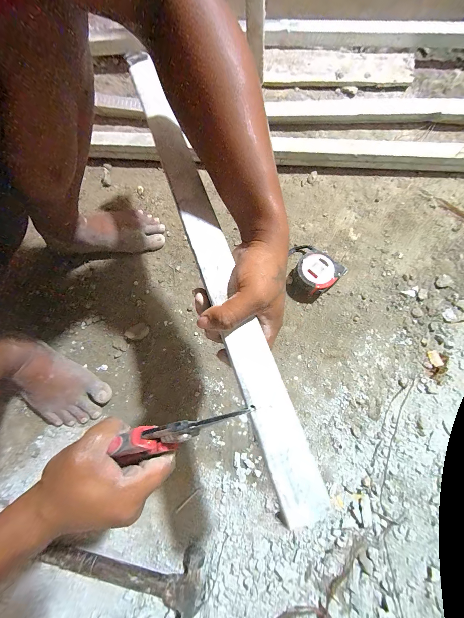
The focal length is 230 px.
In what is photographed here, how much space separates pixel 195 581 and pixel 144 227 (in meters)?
0.586

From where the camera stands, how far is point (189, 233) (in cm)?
23.0

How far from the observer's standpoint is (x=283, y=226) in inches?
7.96

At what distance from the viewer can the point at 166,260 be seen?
47.9 cm

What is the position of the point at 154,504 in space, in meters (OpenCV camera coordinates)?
(-0.122, 0.310, 0.363)

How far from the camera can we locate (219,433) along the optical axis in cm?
38.7

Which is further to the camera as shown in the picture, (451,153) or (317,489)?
(451,153)

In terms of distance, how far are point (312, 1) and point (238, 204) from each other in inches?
36.50

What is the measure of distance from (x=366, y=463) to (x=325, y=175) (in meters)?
0.575

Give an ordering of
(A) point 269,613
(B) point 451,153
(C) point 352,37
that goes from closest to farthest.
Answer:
1. (A) point 269,613
2. (B) point 451,153
3. (C) point 352,37

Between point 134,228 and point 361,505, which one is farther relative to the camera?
point 134,228

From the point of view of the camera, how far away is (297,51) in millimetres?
578

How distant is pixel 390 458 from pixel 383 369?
14.0 cm

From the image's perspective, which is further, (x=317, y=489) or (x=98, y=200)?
(x=98, y=200)

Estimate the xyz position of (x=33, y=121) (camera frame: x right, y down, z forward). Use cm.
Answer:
(-21.5, -20.4, 24.9)

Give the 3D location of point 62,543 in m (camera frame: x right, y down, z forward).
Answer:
(-0.255, 0.353, 0.344)

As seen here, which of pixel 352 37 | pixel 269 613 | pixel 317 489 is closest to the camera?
pixel 317 489

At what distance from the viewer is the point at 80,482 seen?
18.1 centimetres

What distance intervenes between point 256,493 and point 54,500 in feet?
0.949

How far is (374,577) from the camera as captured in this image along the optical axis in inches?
12.99

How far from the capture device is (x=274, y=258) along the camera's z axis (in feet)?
0.648

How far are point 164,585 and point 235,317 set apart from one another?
419 millimetres

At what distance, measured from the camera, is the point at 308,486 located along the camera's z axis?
0.536 ft
